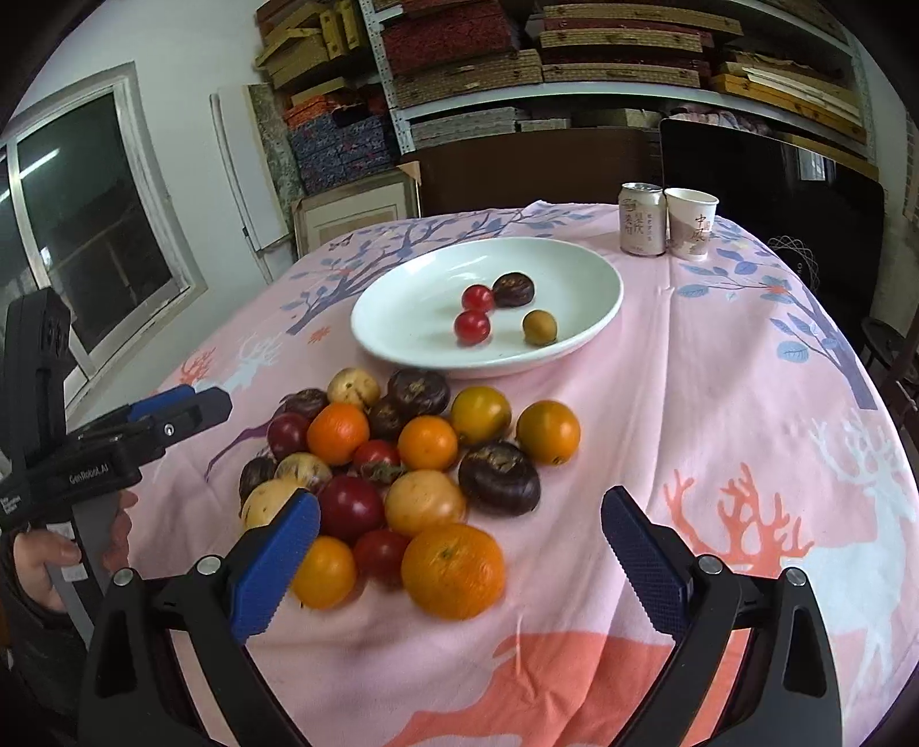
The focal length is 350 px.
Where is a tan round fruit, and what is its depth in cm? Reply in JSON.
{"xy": [423, 499], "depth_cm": 17.1}
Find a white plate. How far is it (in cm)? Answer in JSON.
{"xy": [403, 317], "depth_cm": 35.5}
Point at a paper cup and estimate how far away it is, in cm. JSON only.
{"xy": [690, 211], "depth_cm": 31.2}
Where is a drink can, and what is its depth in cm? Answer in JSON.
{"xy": [643, 205], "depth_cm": 34.3}
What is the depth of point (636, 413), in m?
0.212
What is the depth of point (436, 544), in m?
0.140
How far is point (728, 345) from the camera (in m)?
0.228
